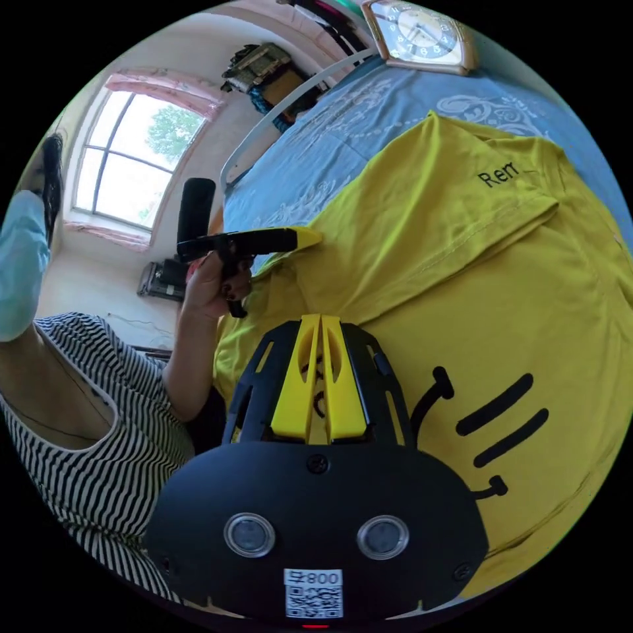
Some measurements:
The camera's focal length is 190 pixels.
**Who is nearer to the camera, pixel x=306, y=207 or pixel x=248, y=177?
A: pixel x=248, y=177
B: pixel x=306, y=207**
B: pixel x=306, y=207

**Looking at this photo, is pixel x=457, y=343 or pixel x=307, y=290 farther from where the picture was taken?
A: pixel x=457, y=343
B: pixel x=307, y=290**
B: pixel x=307, y=290

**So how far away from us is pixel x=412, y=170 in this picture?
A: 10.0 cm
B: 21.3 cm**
B: 21.3 cm

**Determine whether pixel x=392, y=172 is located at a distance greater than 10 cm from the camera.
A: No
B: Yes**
B: Yes

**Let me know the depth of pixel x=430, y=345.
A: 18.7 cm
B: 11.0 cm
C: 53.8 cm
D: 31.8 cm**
A: 18.7 cm

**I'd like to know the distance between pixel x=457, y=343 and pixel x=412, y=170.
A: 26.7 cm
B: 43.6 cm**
A: 26.7 cm

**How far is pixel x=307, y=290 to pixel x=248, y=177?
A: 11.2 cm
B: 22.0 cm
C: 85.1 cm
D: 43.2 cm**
C: 85.1 cm

